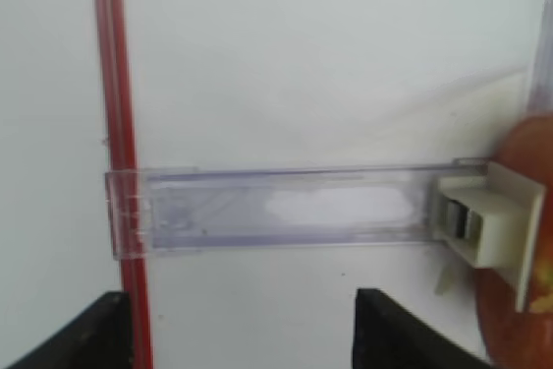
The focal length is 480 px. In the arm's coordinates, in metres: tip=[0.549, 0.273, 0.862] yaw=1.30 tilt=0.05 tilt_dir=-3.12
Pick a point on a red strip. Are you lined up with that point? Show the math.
Red strip: at (111, 14)
Spot straight below the gripper: (243, 211)
Error right in the picture ≈ -0.050 m
Error up in the picture ≈ 0.078 m
Picture right, in the arm's axes = (cos(yaw), sin(yaw)) = (cos(1.30), sin(1.30)) = (0.267, 0.964)
Picture up, in the arm's axes = (-sin(yaw), cos(yaw)) = (-0.964, 0.267)
Move = error right × picture right + error up × picture up = -0.050 × (0.267, 0.964) + 0.078 × (-0.964, 0.267) = (-0.089, -0.027) m
Target = tip + move = (0.549, 0.273) + (-0.089, -0.027) = (0.460, 0.246) m
Distance to move = √((-0.089)² + (-0.027)²) = 0.093 m
Lined up (within 0.02 m)? 0.093 ≥ 0.02, so no
